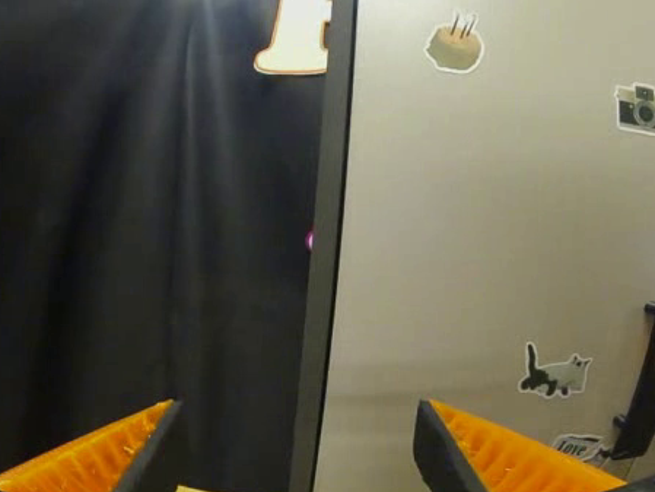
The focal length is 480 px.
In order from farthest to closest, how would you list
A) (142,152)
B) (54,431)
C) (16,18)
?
(142,152) > (54,431) > (16,18)

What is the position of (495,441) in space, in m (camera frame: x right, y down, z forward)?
(0.048, 0.065, 0.118)

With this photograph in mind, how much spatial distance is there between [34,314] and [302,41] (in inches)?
29.66

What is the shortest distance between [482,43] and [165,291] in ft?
2.75

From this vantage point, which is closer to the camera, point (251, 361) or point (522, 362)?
point (522, 362)

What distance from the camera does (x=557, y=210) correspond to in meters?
0.26

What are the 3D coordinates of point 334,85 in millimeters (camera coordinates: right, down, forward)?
(5, -110, 268)

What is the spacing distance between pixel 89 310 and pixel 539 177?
73.0 centimetres

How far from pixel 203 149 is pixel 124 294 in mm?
372

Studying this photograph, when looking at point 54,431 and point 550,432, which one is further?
point 54,431

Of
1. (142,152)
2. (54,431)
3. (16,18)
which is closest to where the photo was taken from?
(16,18)

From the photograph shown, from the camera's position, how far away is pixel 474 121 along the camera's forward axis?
26.5 centimetres

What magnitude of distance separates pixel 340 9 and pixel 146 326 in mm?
808

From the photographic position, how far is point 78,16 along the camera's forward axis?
1.868ft

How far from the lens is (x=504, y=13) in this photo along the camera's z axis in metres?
0.26

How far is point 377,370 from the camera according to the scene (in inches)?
11.17

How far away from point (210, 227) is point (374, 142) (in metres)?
0.71

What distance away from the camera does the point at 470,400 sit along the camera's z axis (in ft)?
0.92

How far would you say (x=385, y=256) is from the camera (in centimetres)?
27.7

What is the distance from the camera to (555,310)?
0.885 ft

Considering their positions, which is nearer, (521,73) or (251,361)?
(521,73)

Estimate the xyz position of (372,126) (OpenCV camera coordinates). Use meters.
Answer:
(0.028, -0.081, 0.271)

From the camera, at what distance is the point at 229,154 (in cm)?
92.3
